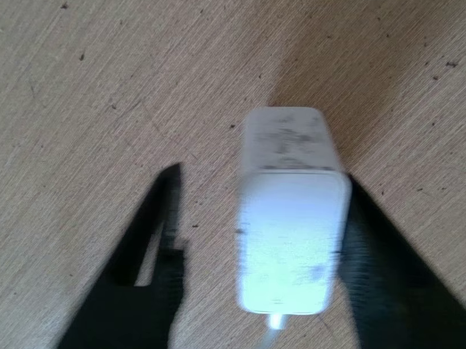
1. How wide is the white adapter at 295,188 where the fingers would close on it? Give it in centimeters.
3.0 cm
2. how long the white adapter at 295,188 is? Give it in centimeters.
7.2 cm
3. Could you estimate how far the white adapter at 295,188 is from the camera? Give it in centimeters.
9.7 cm
